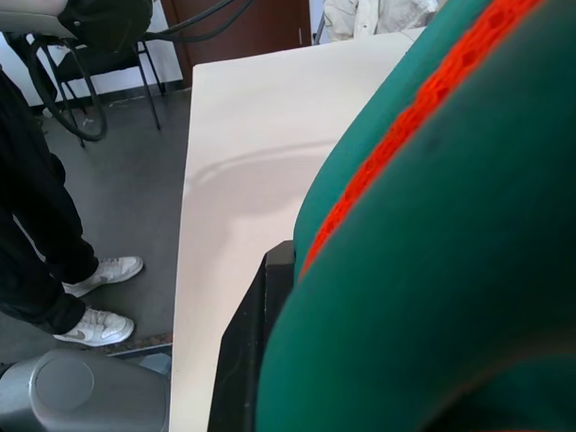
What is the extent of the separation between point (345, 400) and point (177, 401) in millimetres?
223

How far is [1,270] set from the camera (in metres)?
0.874

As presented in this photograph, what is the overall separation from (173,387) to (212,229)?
6.18 inches

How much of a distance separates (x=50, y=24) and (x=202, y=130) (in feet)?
0.826

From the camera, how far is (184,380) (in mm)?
251

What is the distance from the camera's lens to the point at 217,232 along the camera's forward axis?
1.188ft

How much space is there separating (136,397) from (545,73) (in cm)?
44.7

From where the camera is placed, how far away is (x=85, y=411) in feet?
1.108

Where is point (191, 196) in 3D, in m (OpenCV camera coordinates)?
(-0.106, -0.021, 0.406)

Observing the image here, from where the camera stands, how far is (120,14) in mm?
274

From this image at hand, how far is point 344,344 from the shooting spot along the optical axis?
54 millimetres

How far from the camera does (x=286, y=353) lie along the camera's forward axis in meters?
0.061

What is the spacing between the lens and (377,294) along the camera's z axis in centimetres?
5.1

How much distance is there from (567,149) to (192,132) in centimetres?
50.8

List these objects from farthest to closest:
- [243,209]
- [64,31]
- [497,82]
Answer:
[243,209], [64,31], [497,82]

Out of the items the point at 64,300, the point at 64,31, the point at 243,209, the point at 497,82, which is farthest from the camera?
the point at 64,300

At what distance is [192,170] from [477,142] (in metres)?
0.424

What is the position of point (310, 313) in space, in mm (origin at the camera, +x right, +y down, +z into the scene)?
(4, 15, 59)

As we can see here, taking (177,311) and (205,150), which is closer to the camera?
(177,311)

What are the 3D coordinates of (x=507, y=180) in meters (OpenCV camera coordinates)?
(0.025, -0.004, 0.043)

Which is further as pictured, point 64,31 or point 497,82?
point 64,31

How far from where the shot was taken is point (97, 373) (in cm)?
36.2

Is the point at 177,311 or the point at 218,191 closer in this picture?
the point at 177,311
